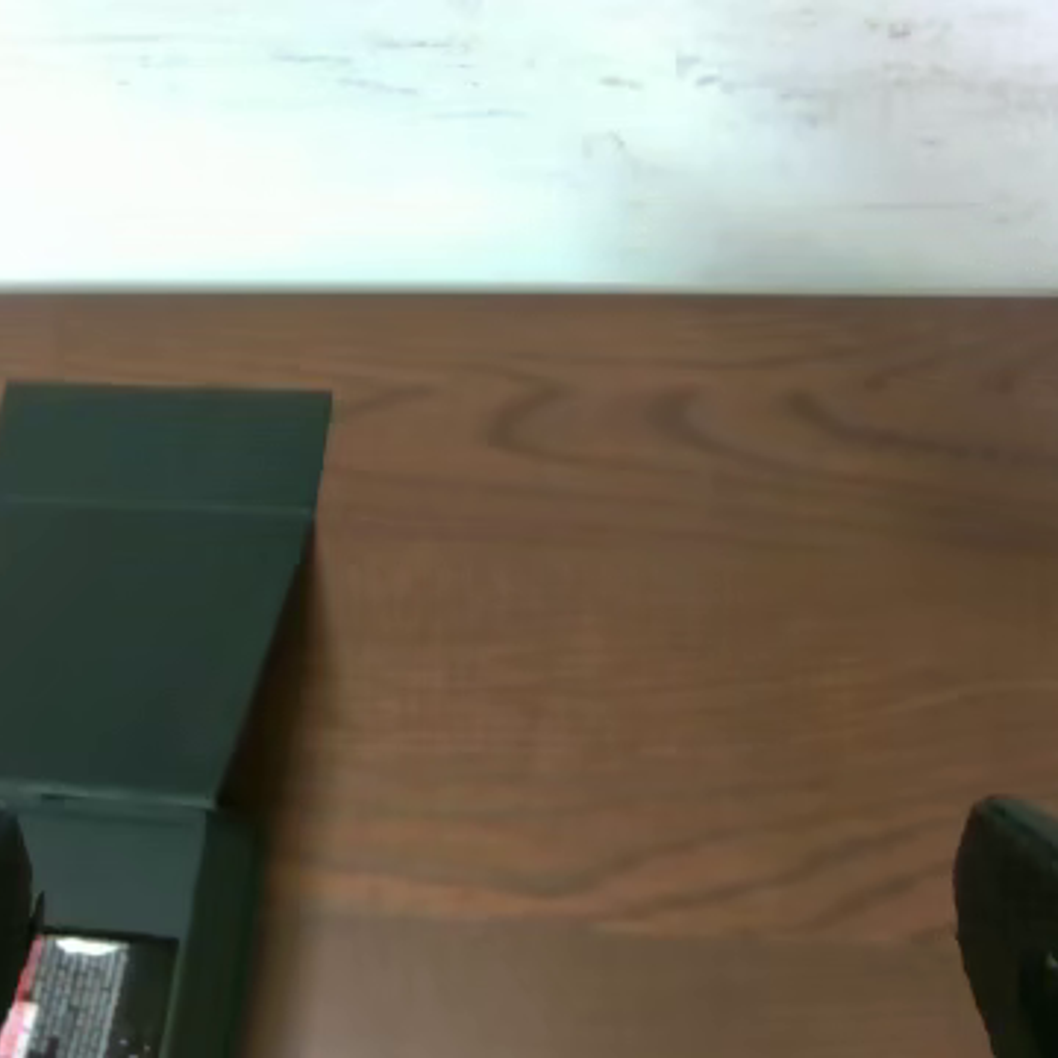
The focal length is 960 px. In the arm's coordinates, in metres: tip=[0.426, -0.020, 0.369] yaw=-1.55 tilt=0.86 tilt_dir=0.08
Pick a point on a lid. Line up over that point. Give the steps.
Lid: pixel (54, 671)
Going straight down, the gripper lands at: (540, 942)
Error right in the image ≈ -0.224 m
Error up in the image ≈ 0.114 m
Image right, in the arm's axes = (cos(yaw), sin(yaw)) = (cos(-1.55), sin(-1.55)) = (0.021, -1.000)
Image up, in the arm's axes = (-sin(yaw), cos(yaw)) = (1.000, 0.021)
Move = error right × image right + error up × image up = -0.224 × (0.021, -1.000) + 0.114 × (1.000, 0.021) = (0.109, 0.226) m
Target = tip + move = (0.426, -0.020) + (0.109, 0.226) = (0.535, 0.206) m
Distance to move = √(0.109² + 0.226²) = 0.251 m
Lined up before moving (within 0.02 m)? 0.251 ≥ 0.02, so no
